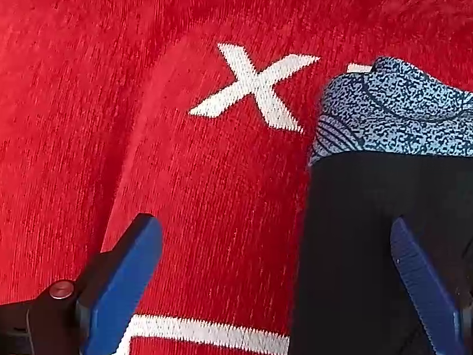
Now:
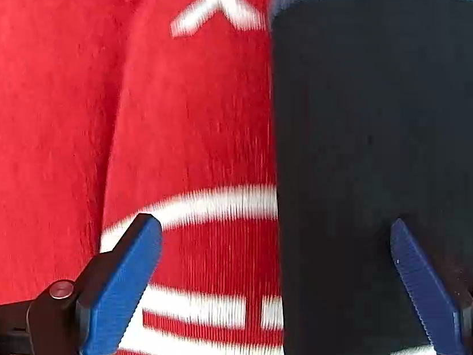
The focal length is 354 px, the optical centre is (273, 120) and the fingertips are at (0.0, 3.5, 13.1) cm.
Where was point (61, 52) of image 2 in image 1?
[61, 101]
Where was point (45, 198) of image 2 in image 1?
[26, 274]
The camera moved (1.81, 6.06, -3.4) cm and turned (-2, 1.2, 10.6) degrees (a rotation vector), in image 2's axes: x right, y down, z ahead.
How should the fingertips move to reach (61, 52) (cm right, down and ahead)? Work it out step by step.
Same point in image 1: (61, 101)
Lens distortion: too large to triangulate
Depth by eye ≈ 23.3 cm
Right of the camera ≈ -16.4 cm
Down from the camera ≈ -5.2 cm
Offset = (right, down, depth) − fingertips = (-16.4, -5.2, 23.3) − (0.0, 3.5, 13.1) = (-16.4, -8.7, 10.2) cm
Would the fingertips close on that exact spot? no
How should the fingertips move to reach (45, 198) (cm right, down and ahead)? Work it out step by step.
Same point in image 1: (26, 274)
Lens distortion: too large to triangulate
Depth by eye ≈ 19.8 cm
Right of the camera ≈ -15.4 cm
Down from the camera ≈ 5.2 cm
Offset = (right, down, depth) − fingertips = (-15.4, 5.2, 19.8) − (0.0, 3.5, 13.1) = (-15.4, 1.7, 6.7) cm
Would the fingertips close on that exact spot? no
